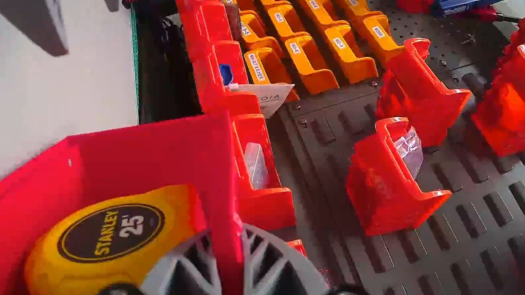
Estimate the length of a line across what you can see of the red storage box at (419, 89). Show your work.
Actual span ≈ 12.1 cm
Endpoints: (385, 66), (458, 115)
Span in pixels = sqrt((458 - 385)^2 + (115 - 66)^2) = 88 px
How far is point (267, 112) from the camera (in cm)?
53.0
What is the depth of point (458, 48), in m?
0.596
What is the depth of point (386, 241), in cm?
44.4
